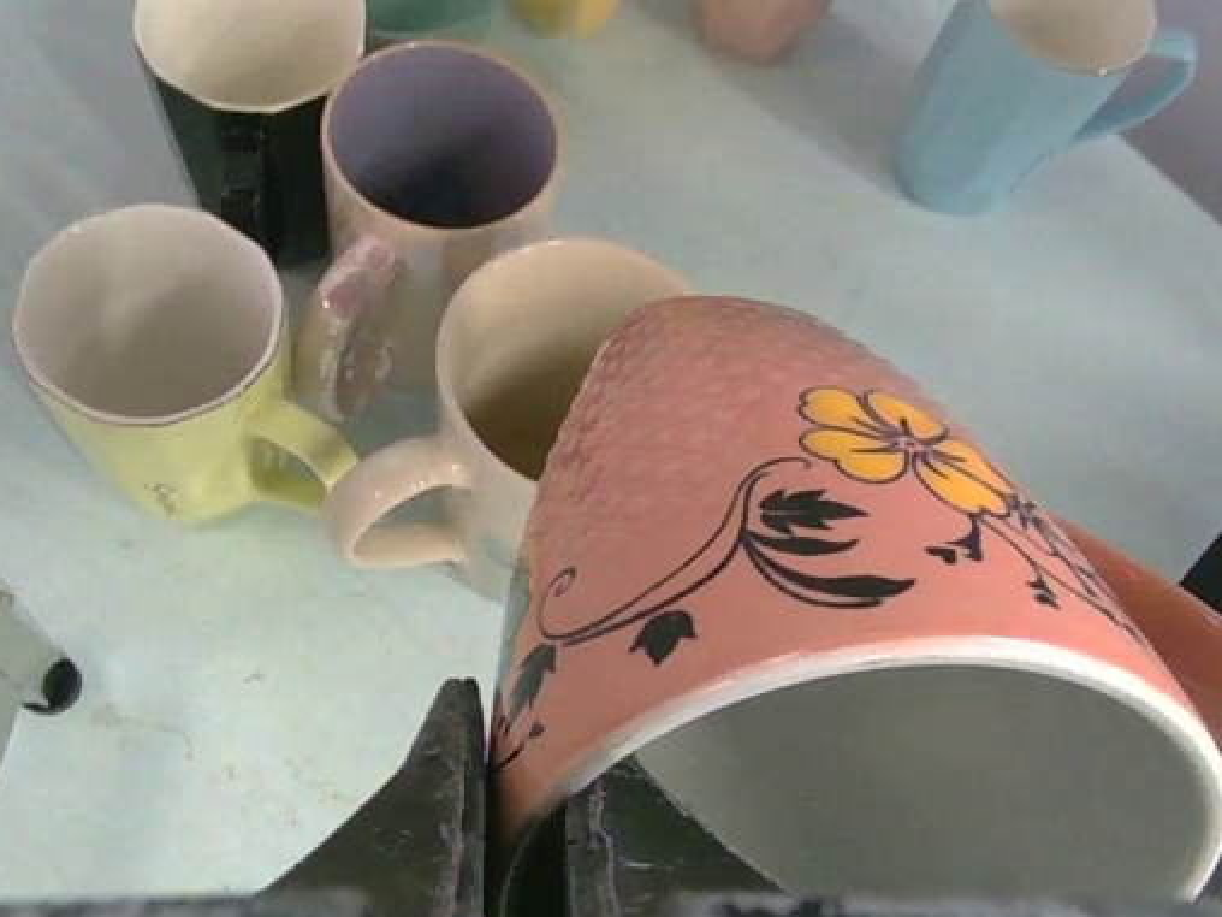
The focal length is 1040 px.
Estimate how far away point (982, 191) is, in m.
0.518
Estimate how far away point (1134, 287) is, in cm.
54.4
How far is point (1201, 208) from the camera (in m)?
0.620
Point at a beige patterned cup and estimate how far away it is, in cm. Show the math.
Position in the image: (544, 302)
Endpoints: (403, 566), (600, 241)
Apparent span = √((600 - 403)² + (566 - 241)²) = 380 px
Actual span ≈ 13.1 cm
Depth = focal length · actual span / apparent span = 1040 · 13.1 / 380 = 35.9 cm
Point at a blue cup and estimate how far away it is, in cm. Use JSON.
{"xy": [1033, 58], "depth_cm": 43.5}
